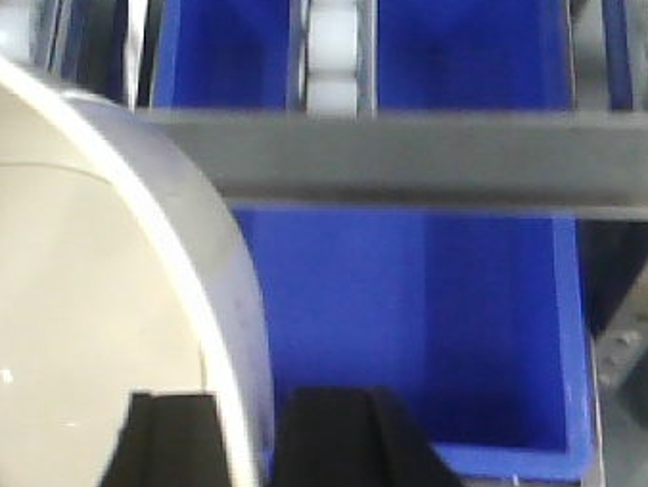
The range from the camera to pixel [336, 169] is 38.6 centimeters.
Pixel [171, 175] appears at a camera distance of 11.5 centimeters.
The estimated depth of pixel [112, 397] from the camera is 17.5 centimeters.
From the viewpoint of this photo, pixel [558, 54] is 82.2 centimeters away.
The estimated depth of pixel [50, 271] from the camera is 17.3 centimeters.
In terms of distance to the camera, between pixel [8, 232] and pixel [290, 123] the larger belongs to pixel [290, 123].
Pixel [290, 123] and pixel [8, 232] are 19.2 centimeters apart.
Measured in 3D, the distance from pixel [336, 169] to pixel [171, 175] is 27.3 centimeters.
